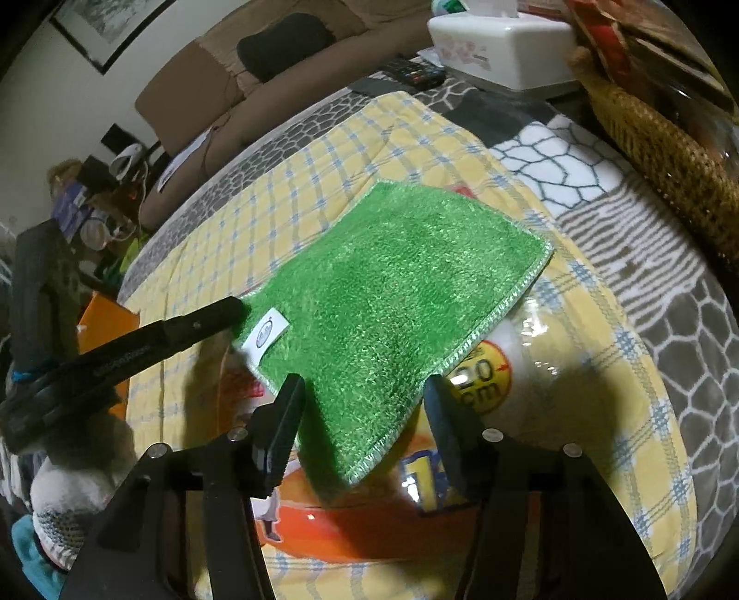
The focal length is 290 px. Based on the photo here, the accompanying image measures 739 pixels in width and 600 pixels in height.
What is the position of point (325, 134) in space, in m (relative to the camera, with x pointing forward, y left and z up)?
(0.331, 0.050, 0.233)

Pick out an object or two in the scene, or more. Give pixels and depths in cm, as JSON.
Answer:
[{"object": "plastic packaging", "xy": [545, 323], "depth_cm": 12.2}]

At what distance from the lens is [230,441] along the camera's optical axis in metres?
0.07

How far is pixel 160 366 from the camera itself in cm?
26.7

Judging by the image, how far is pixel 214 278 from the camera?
0.946 feet

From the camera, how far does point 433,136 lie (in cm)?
22.5

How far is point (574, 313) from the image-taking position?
0.12m

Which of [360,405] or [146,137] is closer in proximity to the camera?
[360,405]

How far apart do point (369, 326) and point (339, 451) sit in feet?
0.20

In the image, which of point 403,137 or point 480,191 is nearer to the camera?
point 480,191

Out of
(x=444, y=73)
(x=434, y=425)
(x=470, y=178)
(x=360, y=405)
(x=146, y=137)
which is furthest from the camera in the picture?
(x=146, y=137)

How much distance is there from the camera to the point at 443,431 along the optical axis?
83 mm

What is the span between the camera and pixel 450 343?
121mm

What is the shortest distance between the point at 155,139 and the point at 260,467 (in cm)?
197.8

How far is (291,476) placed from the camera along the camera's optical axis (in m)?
0.12

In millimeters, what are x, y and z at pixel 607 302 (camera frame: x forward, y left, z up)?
(111, -131, 2)

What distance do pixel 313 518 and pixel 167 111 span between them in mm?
1809

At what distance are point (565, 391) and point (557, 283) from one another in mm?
59
